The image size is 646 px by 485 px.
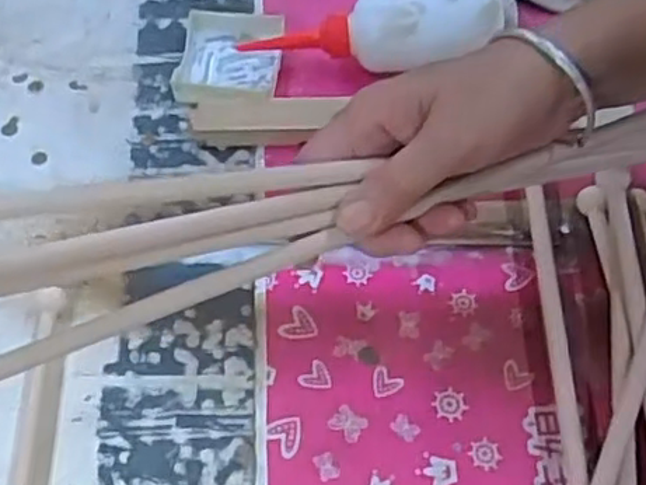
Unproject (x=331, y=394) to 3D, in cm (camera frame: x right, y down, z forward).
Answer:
(0.4, 8.5, 44.7)

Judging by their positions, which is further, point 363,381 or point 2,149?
point 2,149

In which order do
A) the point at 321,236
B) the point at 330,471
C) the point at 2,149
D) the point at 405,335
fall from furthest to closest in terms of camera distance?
the point at 2,149 > the point at 405,335 > the point at 330,471 > the point at 321,236

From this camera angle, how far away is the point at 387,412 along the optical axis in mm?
442

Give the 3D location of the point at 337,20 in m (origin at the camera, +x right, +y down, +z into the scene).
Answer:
(0.009, -0.154, 0.553)

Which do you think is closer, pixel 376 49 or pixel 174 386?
pixel 174 386

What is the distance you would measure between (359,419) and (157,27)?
0.335 metres

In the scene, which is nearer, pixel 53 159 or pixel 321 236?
pixel 321 236

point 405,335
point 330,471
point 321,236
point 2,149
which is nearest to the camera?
point 321,236

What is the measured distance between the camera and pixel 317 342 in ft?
1.522

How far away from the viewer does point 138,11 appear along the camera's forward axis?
60.3cm

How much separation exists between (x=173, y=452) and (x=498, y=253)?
22.6 cm

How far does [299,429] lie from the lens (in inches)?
17.18

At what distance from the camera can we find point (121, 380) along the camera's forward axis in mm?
450

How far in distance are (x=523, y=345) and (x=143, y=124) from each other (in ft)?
0.950

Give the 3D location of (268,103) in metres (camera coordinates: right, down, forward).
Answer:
(-0.037, -0.093, 0.529)

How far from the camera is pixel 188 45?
22.69 inches

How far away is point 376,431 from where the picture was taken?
1.433 feet

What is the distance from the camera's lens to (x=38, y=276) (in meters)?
0.306

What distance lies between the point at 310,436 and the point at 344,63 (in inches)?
10.33

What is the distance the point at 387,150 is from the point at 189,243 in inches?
4.05

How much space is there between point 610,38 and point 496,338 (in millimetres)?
182

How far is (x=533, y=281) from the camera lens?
485 millimetres
